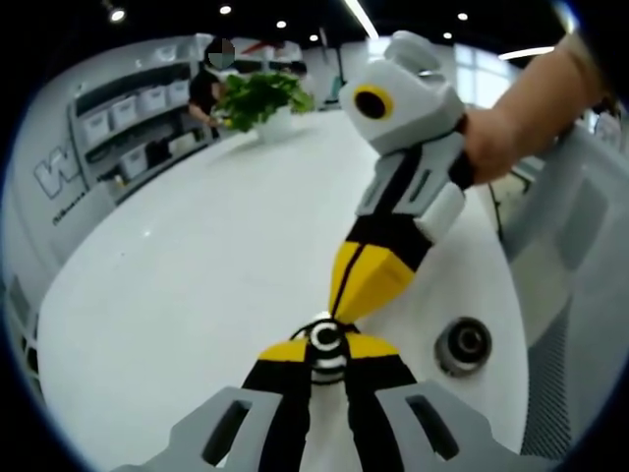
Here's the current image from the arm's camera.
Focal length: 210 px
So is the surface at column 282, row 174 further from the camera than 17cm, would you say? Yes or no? Yes.
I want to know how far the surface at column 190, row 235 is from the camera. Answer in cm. The camera is 28cm from the surface at column 190, row 235.
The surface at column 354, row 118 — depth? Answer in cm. That's 14cm.
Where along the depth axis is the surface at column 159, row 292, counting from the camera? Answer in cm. I'd say 19cm.
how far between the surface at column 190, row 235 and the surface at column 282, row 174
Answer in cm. About 22cm.
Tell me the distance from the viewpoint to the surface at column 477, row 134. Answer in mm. Approximately 104mm.
